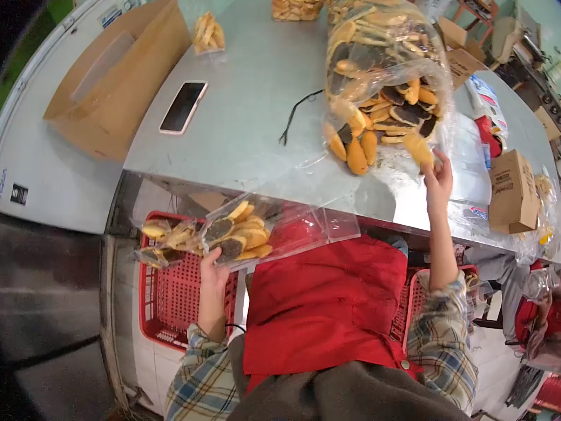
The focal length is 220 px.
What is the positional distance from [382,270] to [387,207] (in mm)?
174

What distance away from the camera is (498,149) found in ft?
1.329

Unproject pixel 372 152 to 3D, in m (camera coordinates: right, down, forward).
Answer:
(0.209, -0.135, 0.451)

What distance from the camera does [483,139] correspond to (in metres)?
0.439

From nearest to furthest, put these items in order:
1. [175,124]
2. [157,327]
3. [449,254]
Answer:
[449,254] → [175,124] → [157,327]

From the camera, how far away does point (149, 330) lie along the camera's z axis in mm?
759

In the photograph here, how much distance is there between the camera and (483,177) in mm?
440

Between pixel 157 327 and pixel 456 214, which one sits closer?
pixel 456 214

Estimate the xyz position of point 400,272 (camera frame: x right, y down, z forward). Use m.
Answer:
(0.334, 0.175, 0.522)

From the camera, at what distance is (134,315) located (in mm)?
984

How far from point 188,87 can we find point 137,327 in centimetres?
131.5

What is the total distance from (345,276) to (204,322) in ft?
1.089

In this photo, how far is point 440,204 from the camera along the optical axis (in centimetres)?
30.9

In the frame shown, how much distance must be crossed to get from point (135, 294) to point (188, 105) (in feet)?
3.481

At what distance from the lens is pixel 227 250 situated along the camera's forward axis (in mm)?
389

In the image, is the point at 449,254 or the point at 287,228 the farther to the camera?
the point at 287,228

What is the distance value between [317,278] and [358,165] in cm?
26.4

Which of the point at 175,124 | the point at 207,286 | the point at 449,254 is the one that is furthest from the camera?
the point at 175,124

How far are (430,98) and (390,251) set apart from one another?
439 millimetres

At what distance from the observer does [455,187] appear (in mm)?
439

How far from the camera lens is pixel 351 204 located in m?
0.442

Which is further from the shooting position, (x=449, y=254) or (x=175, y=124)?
(x=175, y=124)

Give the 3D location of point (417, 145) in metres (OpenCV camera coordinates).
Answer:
(0.266, -0.132, 0.350)
